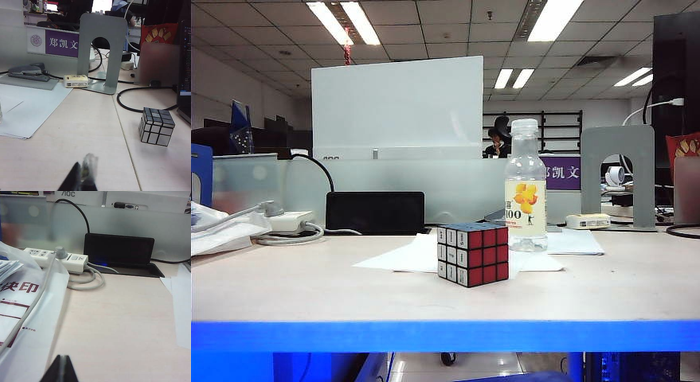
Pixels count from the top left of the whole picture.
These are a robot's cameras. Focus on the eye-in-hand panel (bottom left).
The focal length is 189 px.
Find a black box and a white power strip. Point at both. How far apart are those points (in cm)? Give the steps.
Black box: pixel (119, 251), depth ≈ 63.0 cm
White power strip: pixel (76, 265), depth ≈ 50.7 cm
Offset in the image plane ≈ 15.2 cm
Depth offset = 63.0 − 50.7 = 12.3 cm
Total distance = √(offset in the image plane² + depth offset²) = √(15.2² + 12.3²) = 19.6 cm
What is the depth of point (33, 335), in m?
0.292
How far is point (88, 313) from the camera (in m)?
0.383
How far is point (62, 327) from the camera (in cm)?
34.2
